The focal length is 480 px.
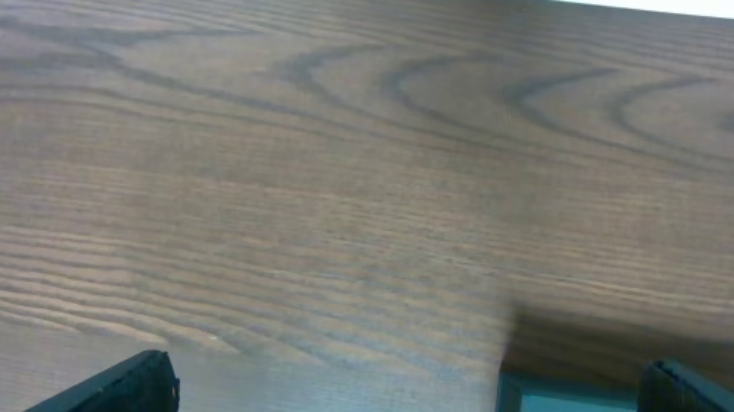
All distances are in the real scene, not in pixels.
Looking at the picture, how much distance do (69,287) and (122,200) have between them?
84mm

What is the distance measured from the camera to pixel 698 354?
361 mm

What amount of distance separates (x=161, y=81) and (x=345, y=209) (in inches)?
8.44

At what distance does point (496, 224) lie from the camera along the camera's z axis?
1.314 feet

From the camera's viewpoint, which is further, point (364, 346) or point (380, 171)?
point (380, 171)

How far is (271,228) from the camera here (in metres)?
0.42

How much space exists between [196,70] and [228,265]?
0.19 m

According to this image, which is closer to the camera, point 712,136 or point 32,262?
point 712,136

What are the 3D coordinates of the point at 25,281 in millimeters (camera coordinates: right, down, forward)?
(-291, 65, 429)

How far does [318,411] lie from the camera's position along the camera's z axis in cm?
38.2

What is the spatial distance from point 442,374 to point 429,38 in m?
0.30

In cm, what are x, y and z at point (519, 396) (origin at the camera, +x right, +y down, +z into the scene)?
(10.3, 12.8, 30.9)

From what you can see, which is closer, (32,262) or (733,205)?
(733,205)

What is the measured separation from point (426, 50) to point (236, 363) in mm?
322

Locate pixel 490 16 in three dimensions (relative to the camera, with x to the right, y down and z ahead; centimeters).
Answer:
(11.8, -17.9, 44.3)

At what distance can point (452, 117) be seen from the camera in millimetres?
426

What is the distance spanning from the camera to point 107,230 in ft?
1.42

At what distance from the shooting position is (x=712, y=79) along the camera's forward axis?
16.10 inches

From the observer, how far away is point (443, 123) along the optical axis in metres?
0.42

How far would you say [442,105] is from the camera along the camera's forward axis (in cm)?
42.9

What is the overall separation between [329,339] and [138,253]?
0.599 feet
